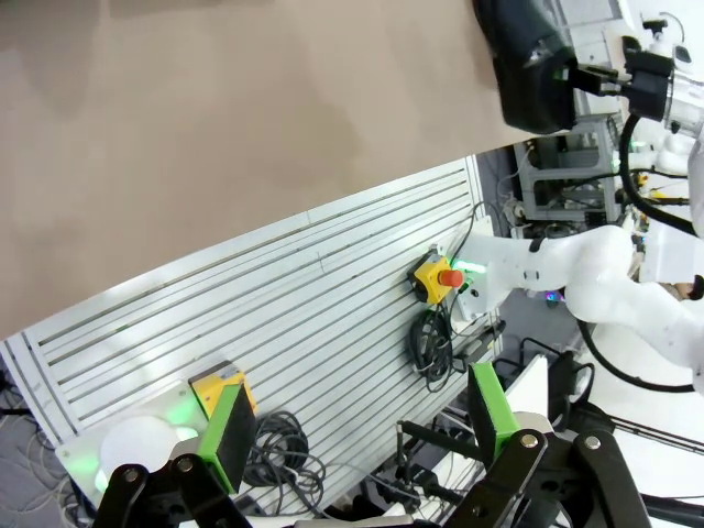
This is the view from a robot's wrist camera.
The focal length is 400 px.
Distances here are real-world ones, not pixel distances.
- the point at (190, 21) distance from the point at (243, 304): 41.7 cm
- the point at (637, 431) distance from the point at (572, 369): 100.9 cm
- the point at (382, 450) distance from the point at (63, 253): 77.6 cm
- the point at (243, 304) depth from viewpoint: 61.2 cm
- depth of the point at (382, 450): 86.1 cm
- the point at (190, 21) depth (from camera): 37.1 cm
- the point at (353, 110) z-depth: 53.8 cm
